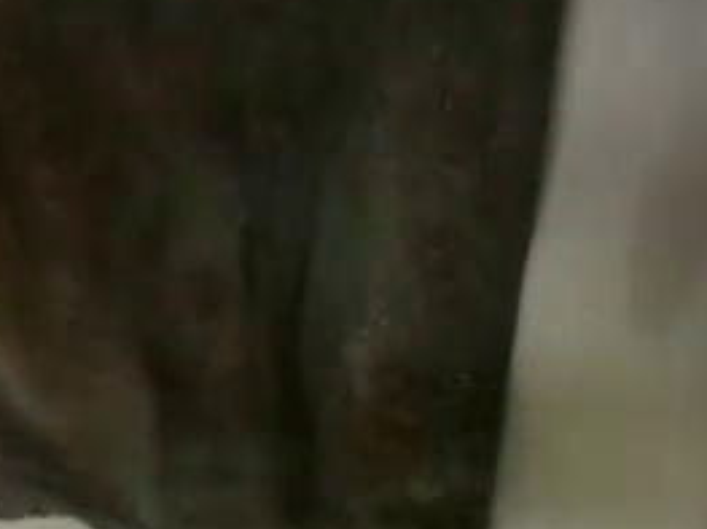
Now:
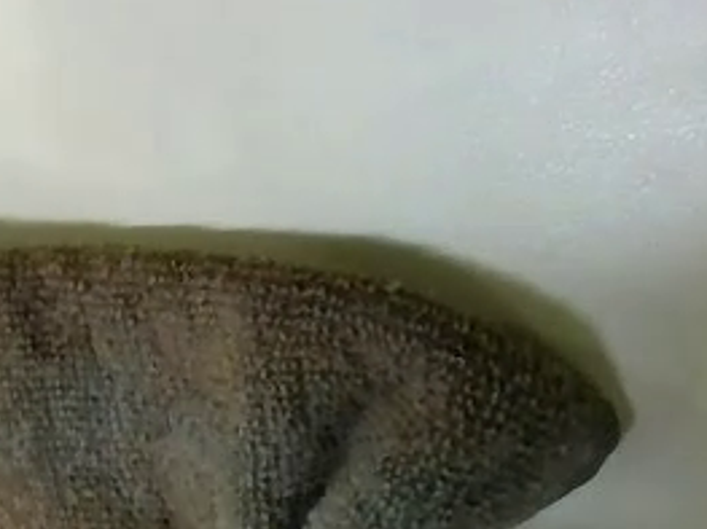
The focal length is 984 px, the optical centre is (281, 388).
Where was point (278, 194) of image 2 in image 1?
out of view
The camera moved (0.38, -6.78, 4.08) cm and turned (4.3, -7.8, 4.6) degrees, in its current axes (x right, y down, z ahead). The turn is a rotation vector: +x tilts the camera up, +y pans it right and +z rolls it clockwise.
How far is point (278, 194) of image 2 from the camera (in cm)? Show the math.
In image 1: out of view, so can't triangulate
Depth ≈ 13.7 cm
